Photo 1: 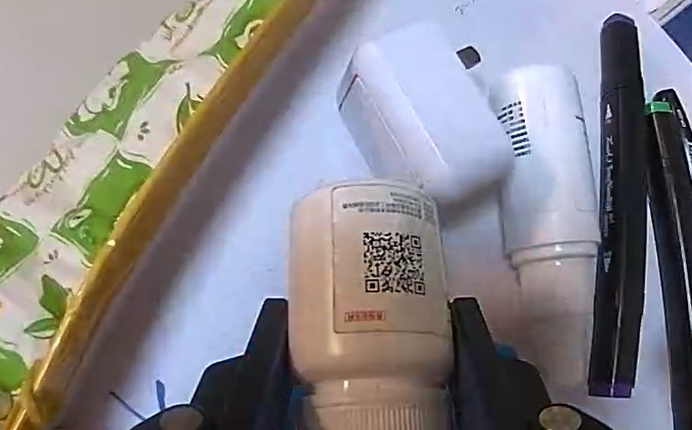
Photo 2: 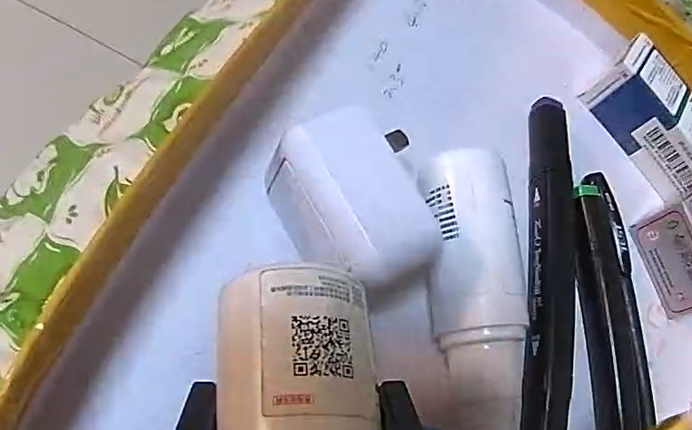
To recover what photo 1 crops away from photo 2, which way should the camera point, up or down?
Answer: up
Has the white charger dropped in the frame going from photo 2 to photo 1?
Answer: no
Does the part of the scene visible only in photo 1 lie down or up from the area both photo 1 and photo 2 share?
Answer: down
